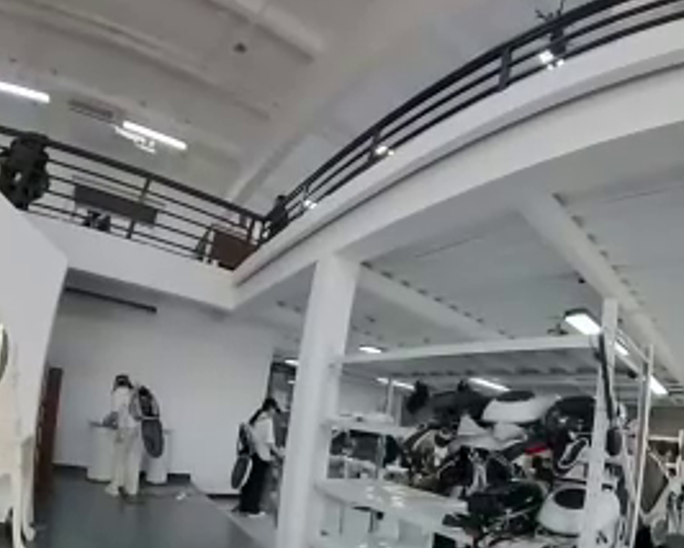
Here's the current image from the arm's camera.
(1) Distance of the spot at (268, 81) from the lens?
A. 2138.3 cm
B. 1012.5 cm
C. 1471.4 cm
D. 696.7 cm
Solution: D. 696.7 cm
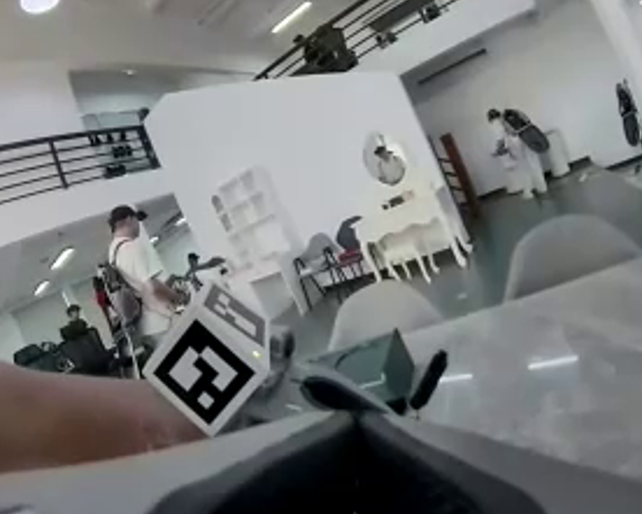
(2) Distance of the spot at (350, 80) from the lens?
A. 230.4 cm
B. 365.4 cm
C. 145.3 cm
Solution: B. 365.4 cm
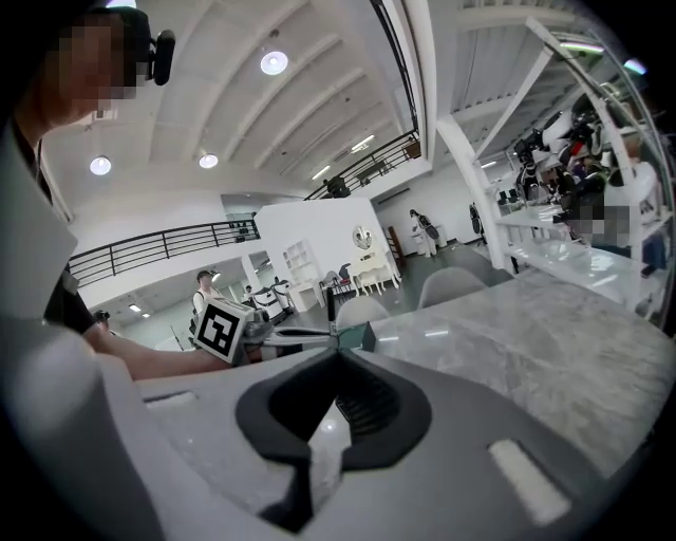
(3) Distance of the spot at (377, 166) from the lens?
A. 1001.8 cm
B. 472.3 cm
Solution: B. 472.3 cm
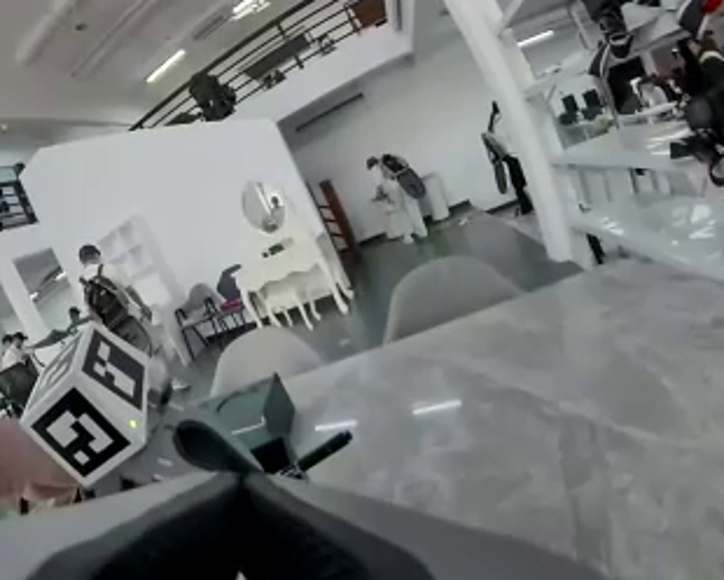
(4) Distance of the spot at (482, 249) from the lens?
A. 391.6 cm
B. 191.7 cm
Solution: A. 391.6 cm
